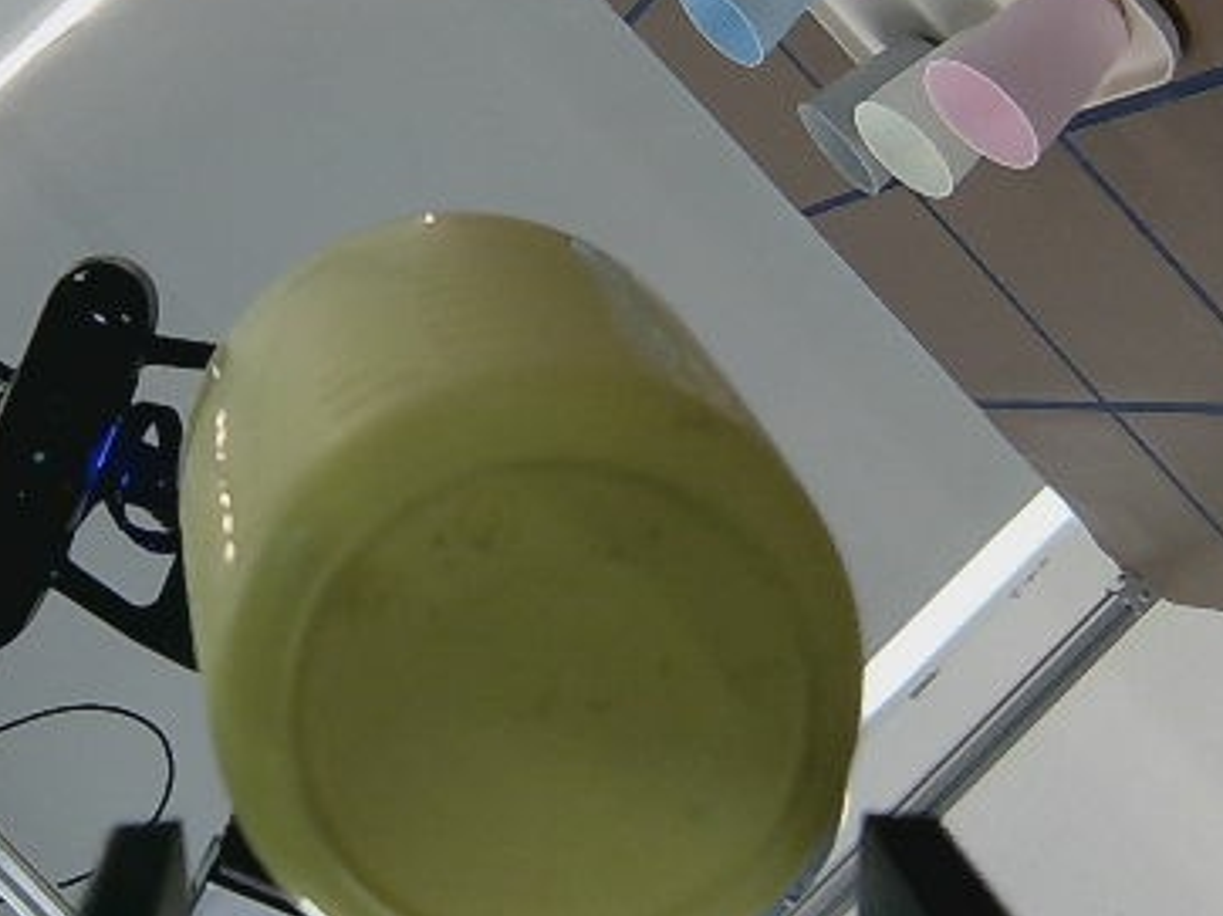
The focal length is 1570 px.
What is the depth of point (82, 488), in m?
0.357
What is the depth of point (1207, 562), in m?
1.304
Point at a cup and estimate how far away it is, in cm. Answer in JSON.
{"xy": [1021, 72], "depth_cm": 80.4}
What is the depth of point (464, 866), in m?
0.186
